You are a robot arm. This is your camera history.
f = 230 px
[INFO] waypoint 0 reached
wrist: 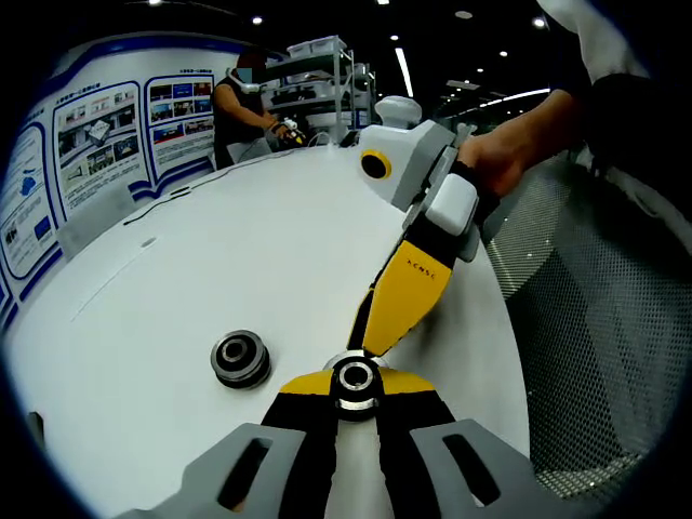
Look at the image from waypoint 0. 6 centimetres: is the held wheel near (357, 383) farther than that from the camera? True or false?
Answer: true
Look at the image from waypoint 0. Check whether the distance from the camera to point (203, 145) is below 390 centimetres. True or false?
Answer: true
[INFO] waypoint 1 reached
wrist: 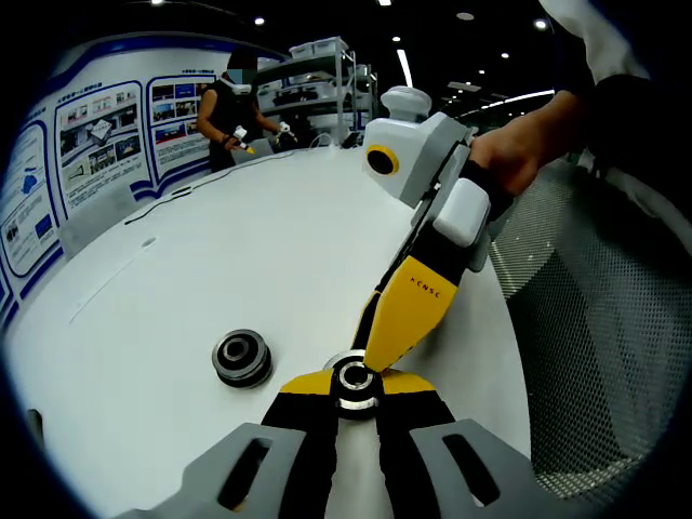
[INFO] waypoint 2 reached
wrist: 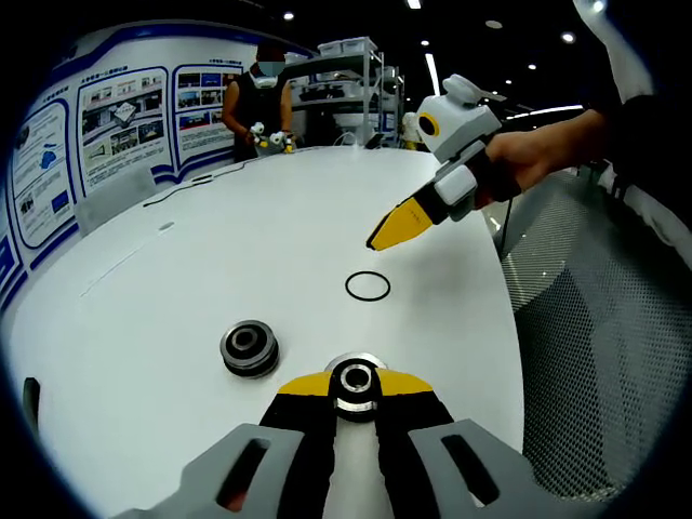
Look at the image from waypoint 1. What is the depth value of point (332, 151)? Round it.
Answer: around 116 centimetres
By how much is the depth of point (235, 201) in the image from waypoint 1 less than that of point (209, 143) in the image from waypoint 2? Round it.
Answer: 134 centimetres
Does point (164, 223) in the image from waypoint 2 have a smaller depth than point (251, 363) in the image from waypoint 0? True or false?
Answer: false
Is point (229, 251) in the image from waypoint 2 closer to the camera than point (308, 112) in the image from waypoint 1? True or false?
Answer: true
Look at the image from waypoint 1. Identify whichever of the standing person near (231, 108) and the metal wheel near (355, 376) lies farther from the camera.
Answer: the standing person
